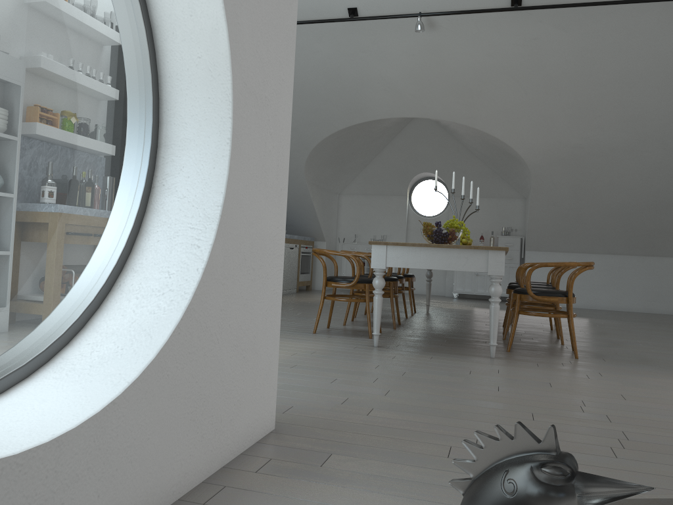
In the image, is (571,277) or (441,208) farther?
(441,208)

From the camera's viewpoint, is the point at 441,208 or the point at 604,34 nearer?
the point at 604,34

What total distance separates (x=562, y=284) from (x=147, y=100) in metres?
9.09

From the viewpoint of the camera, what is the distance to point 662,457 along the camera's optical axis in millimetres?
2145

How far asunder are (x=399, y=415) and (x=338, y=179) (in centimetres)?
840

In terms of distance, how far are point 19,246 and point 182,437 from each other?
118 feet

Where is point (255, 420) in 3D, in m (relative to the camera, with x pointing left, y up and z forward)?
(0.29, -0.66, 2.07)

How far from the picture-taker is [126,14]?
16.2 metres

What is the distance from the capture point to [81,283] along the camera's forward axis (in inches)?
656

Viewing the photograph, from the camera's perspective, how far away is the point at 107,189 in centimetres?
3423

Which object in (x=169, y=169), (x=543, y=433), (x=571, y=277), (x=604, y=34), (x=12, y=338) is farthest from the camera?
(x=12, y=338)

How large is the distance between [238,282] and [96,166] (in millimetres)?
35408

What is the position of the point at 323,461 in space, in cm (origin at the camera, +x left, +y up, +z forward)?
(4, -75, 192)

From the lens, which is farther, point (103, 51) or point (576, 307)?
point (103, 51)

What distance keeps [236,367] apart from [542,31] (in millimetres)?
6233

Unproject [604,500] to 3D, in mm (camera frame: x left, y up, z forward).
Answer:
(-472, -466, 1024)

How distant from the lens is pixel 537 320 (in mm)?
7157

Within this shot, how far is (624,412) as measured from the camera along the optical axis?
2793 millimetres

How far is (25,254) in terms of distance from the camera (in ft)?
109

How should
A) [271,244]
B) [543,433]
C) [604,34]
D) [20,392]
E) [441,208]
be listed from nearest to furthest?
[20,392]
[271,244]
[543,433]
[604,34]
[441,208]

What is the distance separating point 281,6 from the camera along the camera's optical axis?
2150 millimetres

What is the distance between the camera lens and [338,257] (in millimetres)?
11546

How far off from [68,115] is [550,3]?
3247 centimetres
